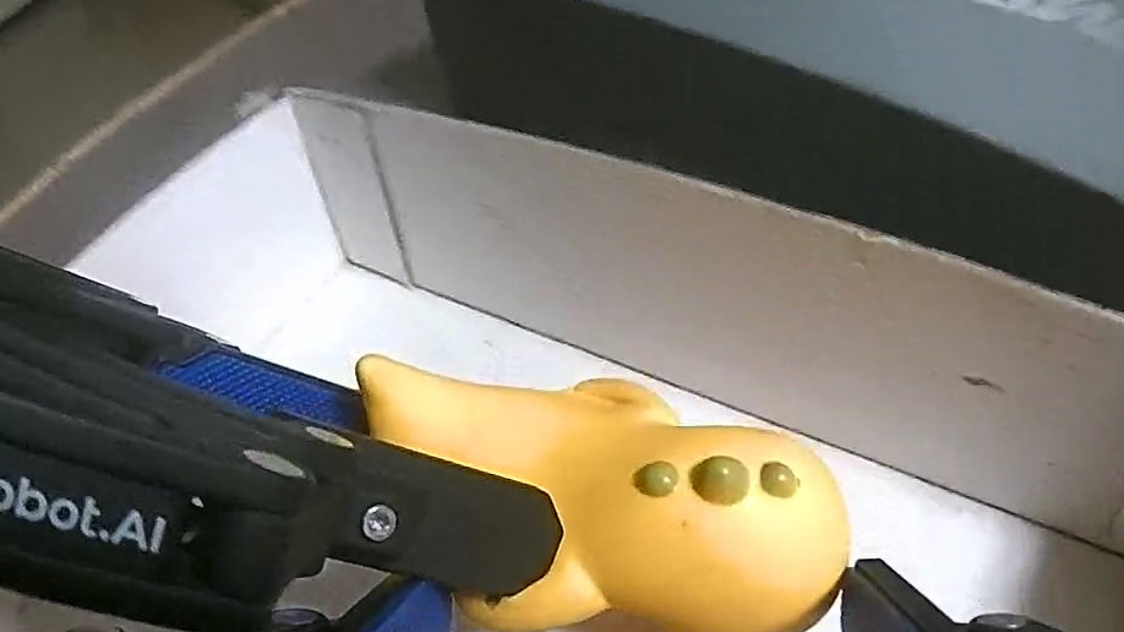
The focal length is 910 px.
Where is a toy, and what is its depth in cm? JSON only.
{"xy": [708, 532], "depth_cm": 13.1}
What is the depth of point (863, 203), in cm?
21.7
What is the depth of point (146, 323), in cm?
15.8
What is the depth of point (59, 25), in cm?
242.2
